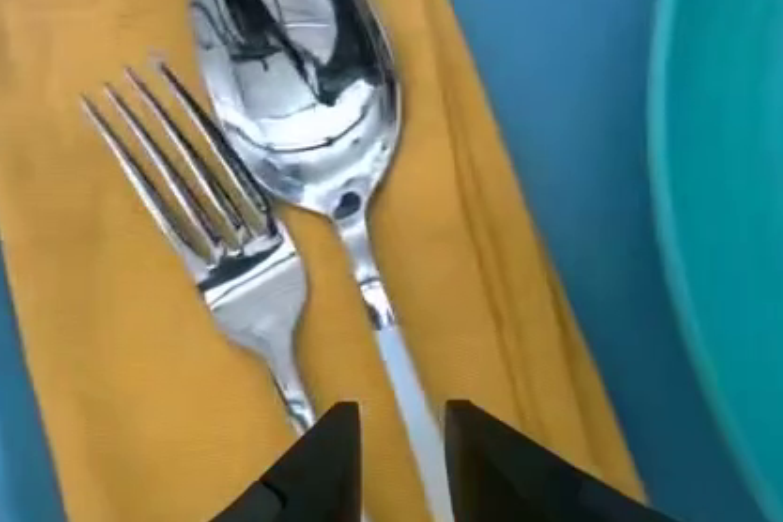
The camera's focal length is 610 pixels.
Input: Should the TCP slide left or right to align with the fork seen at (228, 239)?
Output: left
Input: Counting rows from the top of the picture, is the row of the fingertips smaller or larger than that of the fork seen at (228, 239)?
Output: larger
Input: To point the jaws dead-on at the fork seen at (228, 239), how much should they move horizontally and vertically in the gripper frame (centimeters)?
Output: 3.5 cm left / 2.5 cm up
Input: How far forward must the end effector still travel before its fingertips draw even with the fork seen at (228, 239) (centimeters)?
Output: approx. 3.5 cm
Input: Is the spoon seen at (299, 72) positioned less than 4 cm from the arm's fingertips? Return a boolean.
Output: false
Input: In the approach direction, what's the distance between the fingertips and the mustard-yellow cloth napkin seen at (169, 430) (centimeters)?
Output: approx. 2.2 cm
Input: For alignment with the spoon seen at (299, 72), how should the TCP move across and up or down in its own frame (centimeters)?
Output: 1.9 cm left / 6.0 cm up
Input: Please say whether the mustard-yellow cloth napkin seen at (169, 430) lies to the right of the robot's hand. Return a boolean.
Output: false
